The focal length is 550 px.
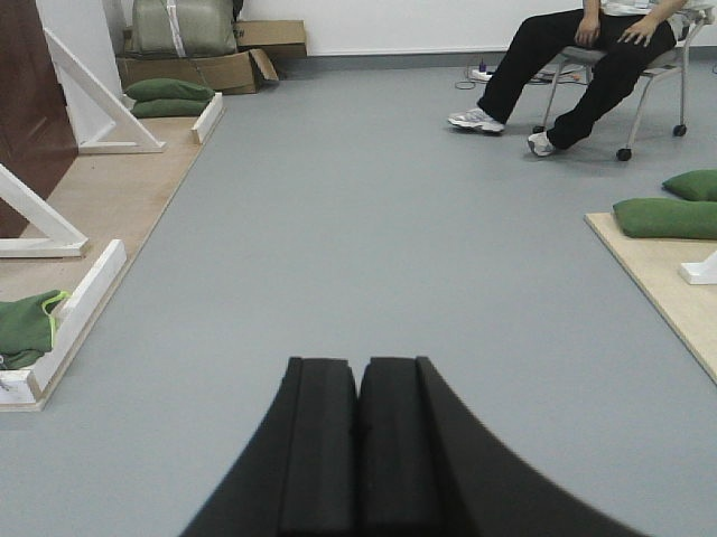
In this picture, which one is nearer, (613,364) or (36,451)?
(36,451)

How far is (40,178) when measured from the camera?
2.196 metres

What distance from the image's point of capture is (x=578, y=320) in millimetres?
1574

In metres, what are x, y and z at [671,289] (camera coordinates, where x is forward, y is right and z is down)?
(1.663, 0.930, 0.116)

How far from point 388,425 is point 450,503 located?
2.5 cm

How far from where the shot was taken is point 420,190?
2.316 meters

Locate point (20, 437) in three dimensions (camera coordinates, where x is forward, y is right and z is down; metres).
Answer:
(1.248, -0.749, 0.419)

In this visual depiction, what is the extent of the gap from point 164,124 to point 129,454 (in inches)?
88.49

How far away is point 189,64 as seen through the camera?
3.481 metres

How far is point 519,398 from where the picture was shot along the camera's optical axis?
1322mm

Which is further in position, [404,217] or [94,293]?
[404,217]

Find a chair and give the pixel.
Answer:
[669,59]

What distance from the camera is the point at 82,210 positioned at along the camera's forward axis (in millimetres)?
2183

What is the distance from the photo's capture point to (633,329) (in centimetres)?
153.5

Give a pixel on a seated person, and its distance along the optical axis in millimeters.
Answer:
[543,47], 2616 millimeters

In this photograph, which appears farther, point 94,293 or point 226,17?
point 226,17

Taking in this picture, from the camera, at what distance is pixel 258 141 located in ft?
9.372

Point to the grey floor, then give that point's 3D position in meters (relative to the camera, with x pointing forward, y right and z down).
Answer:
(370, 245), at (1.946, 0.044, -0.017)

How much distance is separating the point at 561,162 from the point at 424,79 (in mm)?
1566

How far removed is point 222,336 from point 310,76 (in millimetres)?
2843
